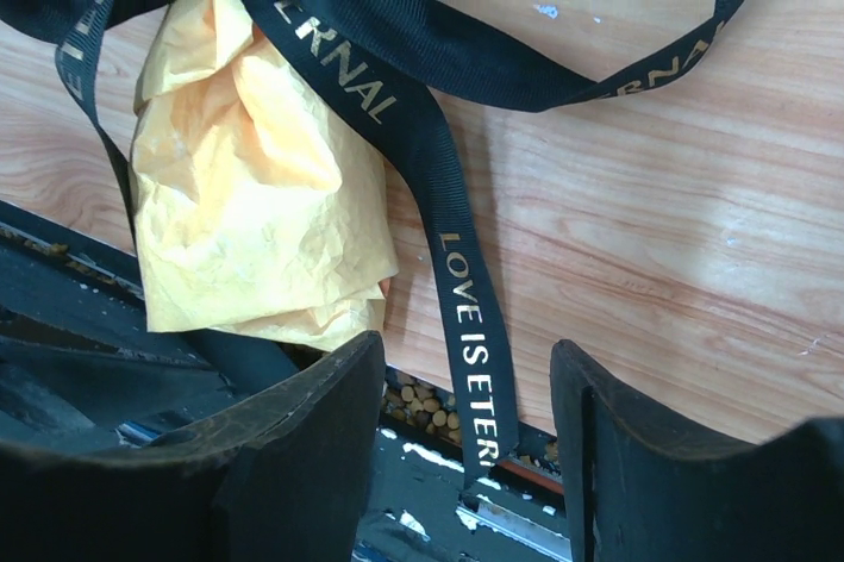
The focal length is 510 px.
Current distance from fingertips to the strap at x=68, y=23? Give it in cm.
It's 14.3cm.
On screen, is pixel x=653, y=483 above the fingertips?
No.
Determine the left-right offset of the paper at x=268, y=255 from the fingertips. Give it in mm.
Roughly 61mm left for the paper at x=268, y=255.
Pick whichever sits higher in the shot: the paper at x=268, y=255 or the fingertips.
In the shot, the paper at x=268, y=255 appears higher than the fingertips.
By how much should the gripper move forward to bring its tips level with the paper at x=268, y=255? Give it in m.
Estimated 0.025m.
